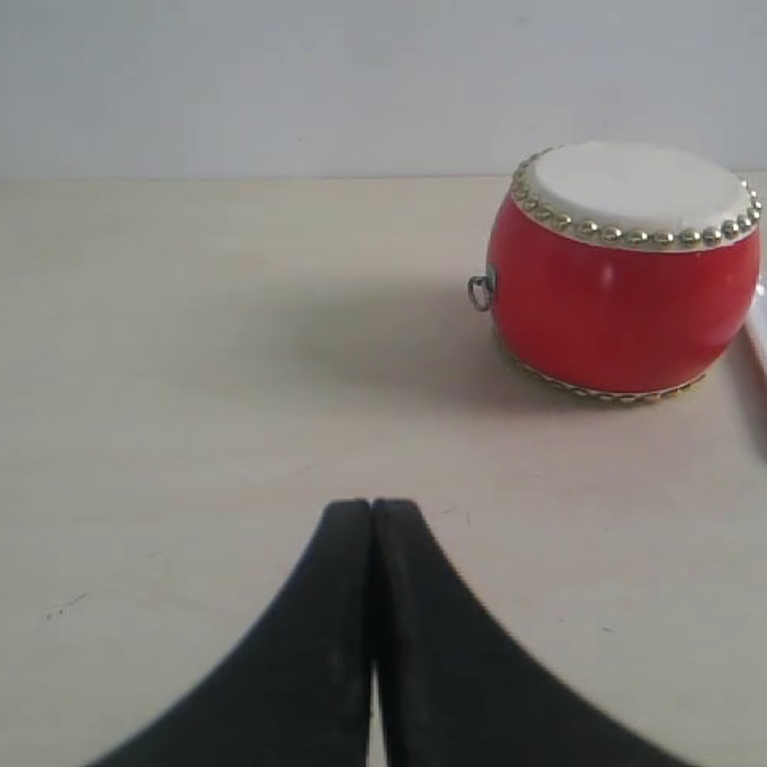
how wide would u say the drum at (622, 267) is
In meters, please. Around 0.133 m.
How far back from the lens is the drum at (622, 267)? In meters, please. Around 0.369 m.
